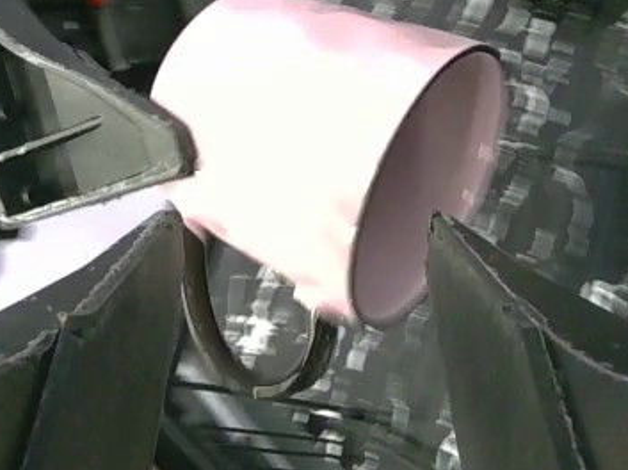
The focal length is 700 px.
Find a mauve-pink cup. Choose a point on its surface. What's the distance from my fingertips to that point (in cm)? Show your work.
Where the fingertips would meet: at (299, 227), depth ≈ 14.9 cm
Mauve-pink cup: at (342, 123), depth ≈ 17.4 cm
Ahead = object depth − fingertip depth = 17.4 − 14.9 = 2.5 cm
Right of the fingertips ≈ 1.0 cm
Down from the fingertips ≈ -2.2 cm
Total distance = √(ahead² + right² + down²) = √(2.5² + 1.0² + (-2.2)²) = 3.5 cm
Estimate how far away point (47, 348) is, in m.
0.08
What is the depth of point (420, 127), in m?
0.21
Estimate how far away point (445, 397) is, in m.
0.46
